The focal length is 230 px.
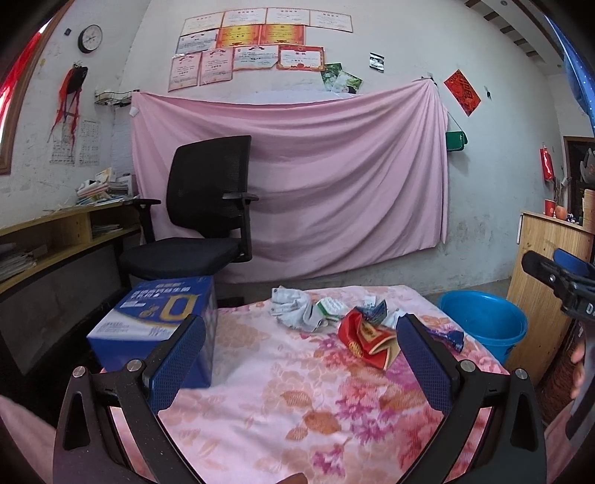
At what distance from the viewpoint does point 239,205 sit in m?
0.78

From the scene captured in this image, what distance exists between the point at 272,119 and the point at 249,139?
0.19 m

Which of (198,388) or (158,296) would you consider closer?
(198,388)

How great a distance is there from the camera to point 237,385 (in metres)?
0.22

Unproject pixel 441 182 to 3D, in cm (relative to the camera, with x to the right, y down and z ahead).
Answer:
(88.7, -42.6, 117.3)

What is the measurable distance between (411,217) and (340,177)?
1.586ft

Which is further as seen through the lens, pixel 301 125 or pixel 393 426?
pixel 301 125

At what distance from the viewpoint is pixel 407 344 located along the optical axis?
9.2cm

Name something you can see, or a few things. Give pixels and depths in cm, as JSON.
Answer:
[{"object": "red wrapper", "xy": [366, 337], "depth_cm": 27.9}, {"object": "tablecloth", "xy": [260, 372], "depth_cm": 24.0}, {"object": "blue box", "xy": [156, 317], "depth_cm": 22.5}, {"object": "blue bucket", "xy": [483, 319], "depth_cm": 48.0}]

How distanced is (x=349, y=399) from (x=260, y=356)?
0.13m

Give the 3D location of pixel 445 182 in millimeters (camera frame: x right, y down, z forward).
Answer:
(923, -426, 1176)

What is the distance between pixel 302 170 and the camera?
1123mm

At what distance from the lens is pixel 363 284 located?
1.37 metres

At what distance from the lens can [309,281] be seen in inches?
52.33

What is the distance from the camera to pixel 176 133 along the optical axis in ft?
3.19

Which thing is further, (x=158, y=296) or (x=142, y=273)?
(x=142, y=273)

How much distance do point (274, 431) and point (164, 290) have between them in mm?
249

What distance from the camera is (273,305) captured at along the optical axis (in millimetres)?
407
